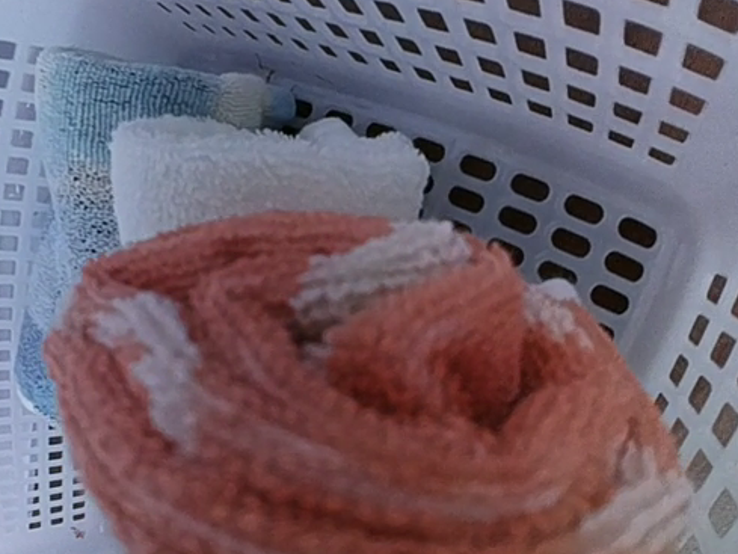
How far away from the viewer does pixel <556, 542> sit, in inches?
2.3
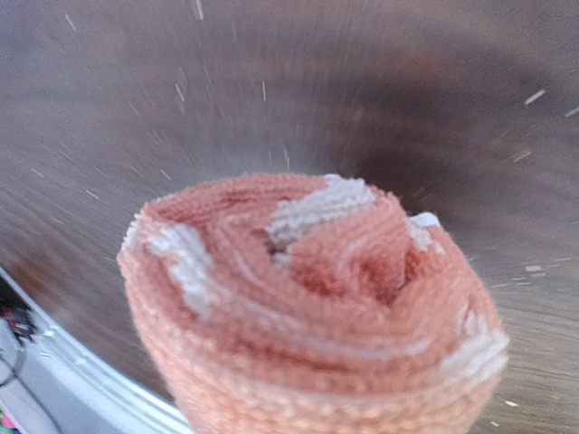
How far away from the viewer does pixel <267, 22> sit, in inches?
4.7
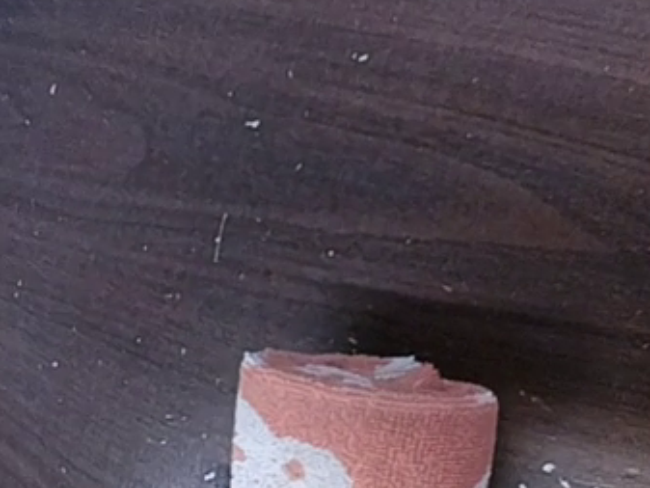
How far away from the viewer does pixel <315, 41> sit, in inches?
9.4
